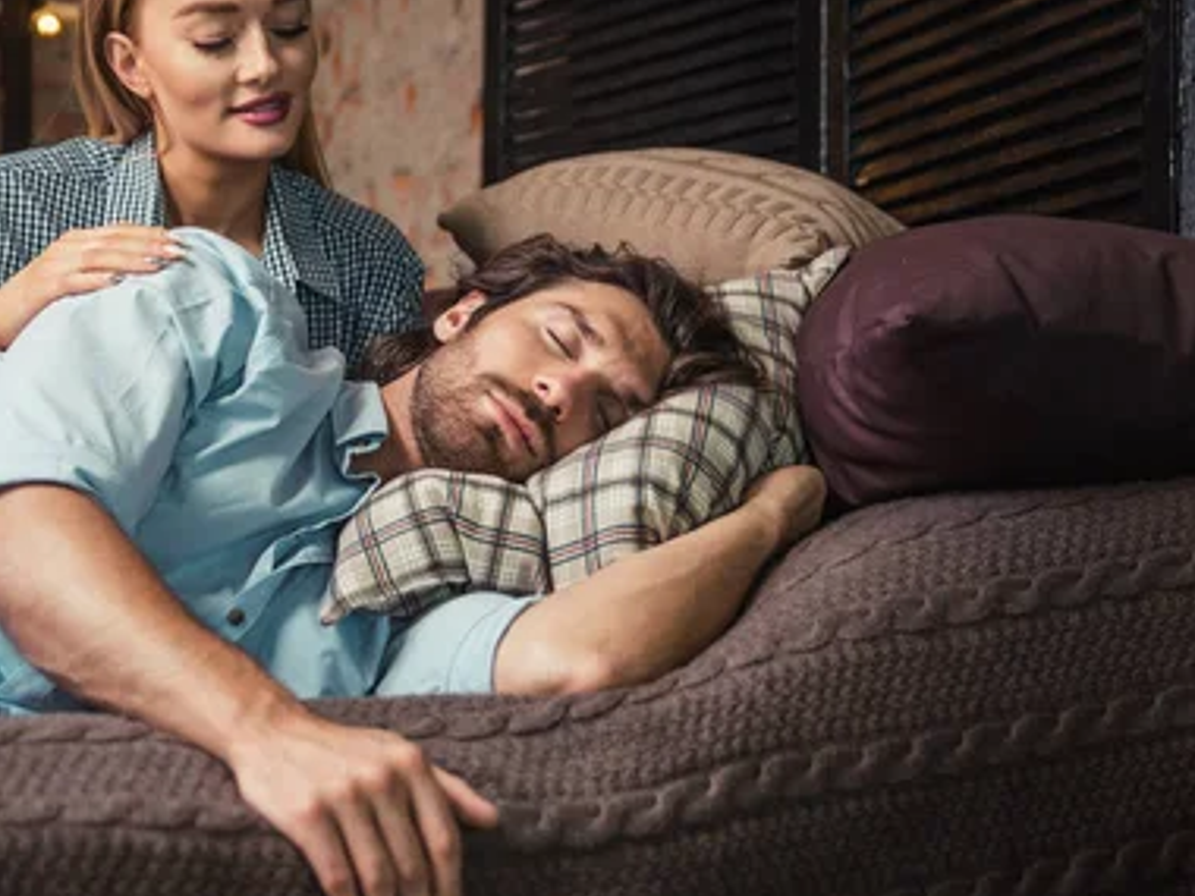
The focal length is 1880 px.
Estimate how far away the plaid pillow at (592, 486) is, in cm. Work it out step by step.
Opposite edges: (333, 567), (848, 254)
Physical size: about 45.5 cm
Size in pixels = sqrt((848 - 333)^2 + (567 - 254)^2) = 603 px
Depth = focal length * physical size / size in pixels = 1880 * 45.5 / 603 = 141.9 cm
